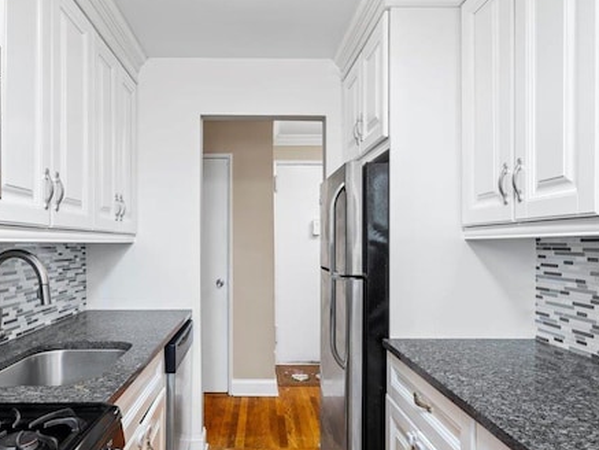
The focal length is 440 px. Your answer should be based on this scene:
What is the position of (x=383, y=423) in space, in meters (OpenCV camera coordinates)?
(0.36, 0.86, 1.92)

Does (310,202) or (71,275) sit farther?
(310,202)

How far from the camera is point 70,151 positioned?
1.71m

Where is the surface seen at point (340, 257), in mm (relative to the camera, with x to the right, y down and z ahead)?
(184, 152, 2088)

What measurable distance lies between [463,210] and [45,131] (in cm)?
167

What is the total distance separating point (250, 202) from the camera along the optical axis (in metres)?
3.88

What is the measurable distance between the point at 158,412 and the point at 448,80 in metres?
1.90

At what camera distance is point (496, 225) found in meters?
1.76

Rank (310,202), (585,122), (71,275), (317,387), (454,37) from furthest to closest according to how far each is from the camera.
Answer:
(310,202) → (317,387) → (71,275) → (454,37) → (585,122)

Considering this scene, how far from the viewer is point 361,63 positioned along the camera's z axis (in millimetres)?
2411

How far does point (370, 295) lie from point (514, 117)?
2.81 ft

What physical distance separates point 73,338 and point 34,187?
77cm

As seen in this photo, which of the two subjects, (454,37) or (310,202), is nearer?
(454,37)

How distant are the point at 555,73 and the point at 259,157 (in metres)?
2.70

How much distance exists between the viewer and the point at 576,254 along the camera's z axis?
1779 millimetres

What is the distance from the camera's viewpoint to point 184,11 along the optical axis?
2.29m

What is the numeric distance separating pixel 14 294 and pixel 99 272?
2.77 ft

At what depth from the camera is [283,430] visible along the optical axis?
3.09m

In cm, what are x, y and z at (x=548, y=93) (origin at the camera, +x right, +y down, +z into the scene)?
(75, -39, 145)

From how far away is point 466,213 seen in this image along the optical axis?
6.37 feet

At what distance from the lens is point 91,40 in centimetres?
198

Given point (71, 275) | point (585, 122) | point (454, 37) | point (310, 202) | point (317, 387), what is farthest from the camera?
point (310, 202)

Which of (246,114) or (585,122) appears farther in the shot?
(246,114)
